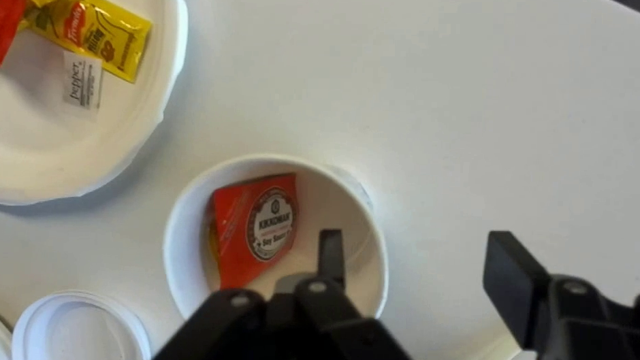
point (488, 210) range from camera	11.0 in
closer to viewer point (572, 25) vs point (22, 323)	Point (572, 25)
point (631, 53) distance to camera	10.1 in
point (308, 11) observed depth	11.3 in
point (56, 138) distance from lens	12.5 in
